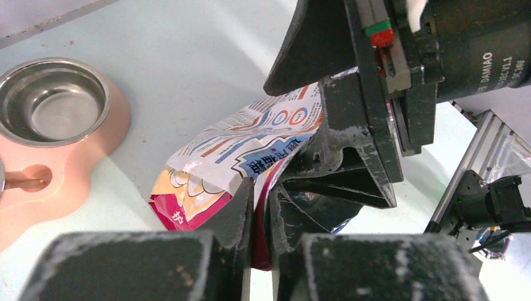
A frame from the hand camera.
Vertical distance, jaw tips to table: 27.9 cm
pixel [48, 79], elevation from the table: 3.1 cm
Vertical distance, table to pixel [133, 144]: 0.0 cm
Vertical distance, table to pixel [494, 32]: 37.4 cm
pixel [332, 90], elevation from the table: 36.0 cm
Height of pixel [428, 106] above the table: 35.4 cm
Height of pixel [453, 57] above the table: 36.3 cm
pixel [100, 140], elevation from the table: 3.1 cm
